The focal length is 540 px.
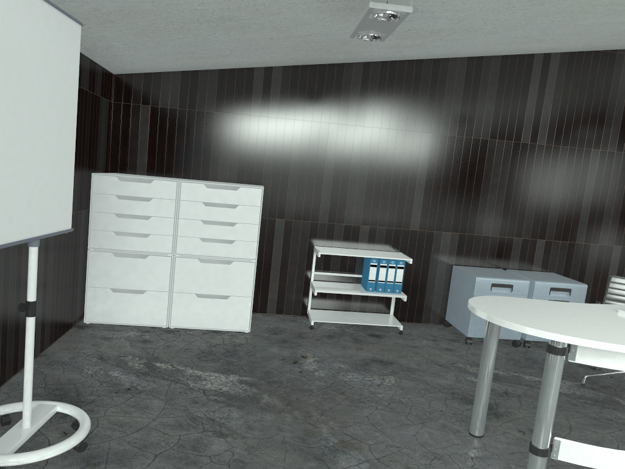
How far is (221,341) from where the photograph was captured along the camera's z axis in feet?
13.4

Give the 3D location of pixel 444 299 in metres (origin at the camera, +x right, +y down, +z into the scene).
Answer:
(1.24, 0.61, 5.09)

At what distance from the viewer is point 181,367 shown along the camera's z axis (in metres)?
3.48

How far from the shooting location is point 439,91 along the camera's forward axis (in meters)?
4.83

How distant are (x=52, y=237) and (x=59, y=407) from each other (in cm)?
129

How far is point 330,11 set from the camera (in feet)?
10.4

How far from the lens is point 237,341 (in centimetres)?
412

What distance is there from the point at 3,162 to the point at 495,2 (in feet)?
9.05

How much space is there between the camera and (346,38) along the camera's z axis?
383 cm

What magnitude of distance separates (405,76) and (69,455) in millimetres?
3877

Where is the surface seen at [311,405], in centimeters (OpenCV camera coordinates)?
(-1, 98, 311)

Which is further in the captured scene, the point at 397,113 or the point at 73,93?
the point at 397,113

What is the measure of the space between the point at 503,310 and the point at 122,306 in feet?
9.54

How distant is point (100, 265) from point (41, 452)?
212cm

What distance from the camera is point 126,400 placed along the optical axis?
2.95m

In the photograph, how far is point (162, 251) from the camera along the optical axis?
13.7ft

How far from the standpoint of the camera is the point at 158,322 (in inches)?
168

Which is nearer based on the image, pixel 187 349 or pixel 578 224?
pixel 187 349

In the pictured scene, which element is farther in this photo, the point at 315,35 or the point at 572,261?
the point at 572,261

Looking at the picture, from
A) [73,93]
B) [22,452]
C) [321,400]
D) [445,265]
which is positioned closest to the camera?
[22,452]

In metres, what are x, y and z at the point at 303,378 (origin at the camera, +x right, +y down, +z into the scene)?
(-0.06, 0.93, 3.48)

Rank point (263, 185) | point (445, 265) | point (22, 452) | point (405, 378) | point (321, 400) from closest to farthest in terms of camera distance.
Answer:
1. point (22, 452)
2. point (321, 400)
3. point (405, 378)
4. point (263, 185)
5. point (445, 265)

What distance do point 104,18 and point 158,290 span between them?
6.69ft
